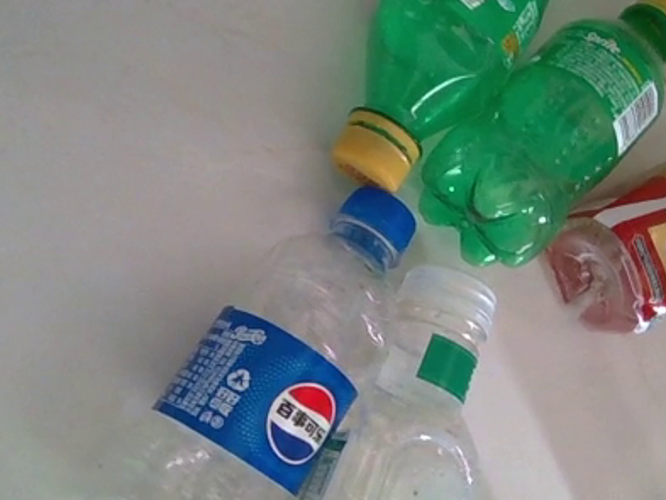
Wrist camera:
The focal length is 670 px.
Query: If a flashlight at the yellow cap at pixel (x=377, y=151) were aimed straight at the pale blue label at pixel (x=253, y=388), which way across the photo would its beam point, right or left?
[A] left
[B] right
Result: A
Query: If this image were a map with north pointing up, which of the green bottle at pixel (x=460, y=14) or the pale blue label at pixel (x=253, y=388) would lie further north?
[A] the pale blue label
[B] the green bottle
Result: B
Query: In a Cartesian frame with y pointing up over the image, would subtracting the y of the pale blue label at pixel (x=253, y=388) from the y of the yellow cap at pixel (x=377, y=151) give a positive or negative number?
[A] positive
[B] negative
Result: A
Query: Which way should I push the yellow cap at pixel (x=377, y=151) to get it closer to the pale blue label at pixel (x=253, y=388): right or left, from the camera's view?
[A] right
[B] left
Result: B
